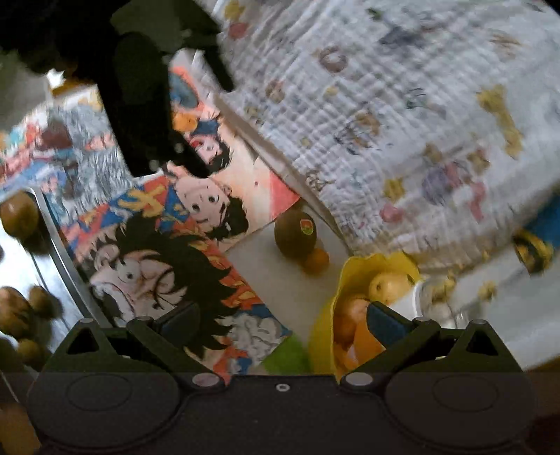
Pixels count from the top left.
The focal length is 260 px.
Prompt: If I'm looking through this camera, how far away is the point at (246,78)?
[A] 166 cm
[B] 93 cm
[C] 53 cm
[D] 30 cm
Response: [D]

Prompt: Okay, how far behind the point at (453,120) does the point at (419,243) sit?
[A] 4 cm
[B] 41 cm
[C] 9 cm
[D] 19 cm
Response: [C]

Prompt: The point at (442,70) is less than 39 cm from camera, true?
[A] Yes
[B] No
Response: [A]

